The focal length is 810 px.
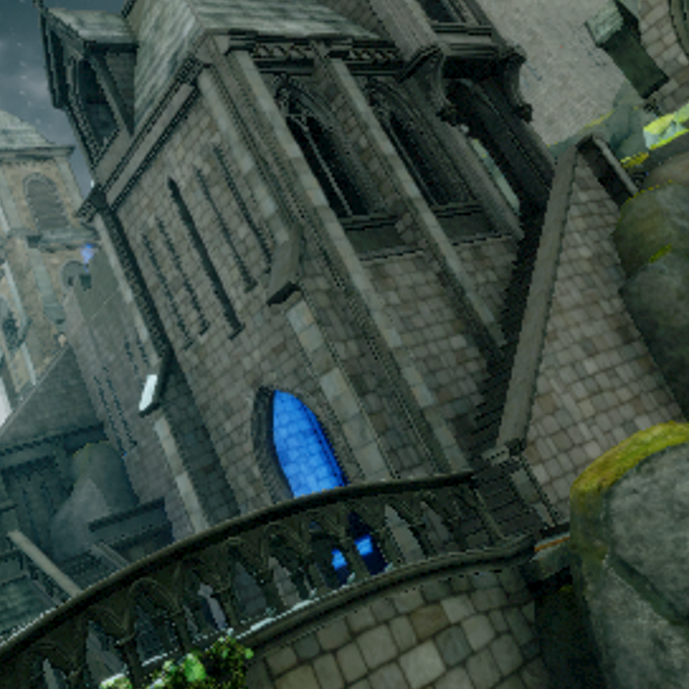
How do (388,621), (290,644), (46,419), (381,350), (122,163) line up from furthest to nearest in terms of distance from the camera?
(46,419) → (122,163) → (381,350) → (388,621) → (290,644)

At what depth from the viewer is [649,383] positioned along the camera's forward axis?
18286mm

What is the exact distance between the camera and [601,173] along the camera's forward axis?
21343 millimetres

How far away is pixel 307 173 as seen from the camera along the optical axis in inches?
707

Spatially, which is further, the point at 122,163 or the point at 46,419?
the point at 46,419

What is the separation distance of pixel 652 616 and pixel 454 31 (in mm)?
17952

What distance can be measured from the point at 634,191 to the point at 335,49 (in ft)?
26.3

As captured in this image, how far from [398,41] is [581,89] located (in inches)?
1355

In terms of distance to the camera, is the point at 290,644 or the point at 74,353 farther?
the point at 74,353

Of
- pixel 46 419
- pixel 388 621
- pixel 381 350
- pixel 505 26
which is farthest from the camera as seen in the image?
pixel 505 26

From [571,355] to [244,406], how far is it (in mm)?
7826

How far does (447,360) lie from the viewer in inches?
733

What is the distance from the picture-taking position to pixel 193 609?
12964 millimetres

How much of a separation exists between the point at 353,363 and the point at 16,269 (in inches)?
1099

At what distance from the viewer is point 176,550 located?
9.69 meters

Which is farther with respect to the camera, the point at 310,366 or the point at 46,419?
the point at 46,419

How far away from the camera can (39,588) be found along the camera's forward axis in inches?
992

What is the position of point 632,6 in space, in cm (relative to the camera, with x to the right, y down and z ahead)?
(1993, -2441, 6046)

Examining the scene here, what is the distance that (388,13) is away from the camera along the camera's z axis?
2308 cm

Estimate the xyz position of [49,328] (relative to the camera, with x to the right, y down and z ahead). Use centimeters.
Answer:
(-1453, -78, 3812)

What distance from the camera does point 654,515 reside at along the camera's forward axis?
1153 centimetres

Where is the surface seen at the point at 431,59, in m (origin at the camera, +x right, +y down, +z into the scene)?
(2.35, -8.04, 22.81)

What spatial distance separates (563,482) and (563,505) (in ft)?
1.41
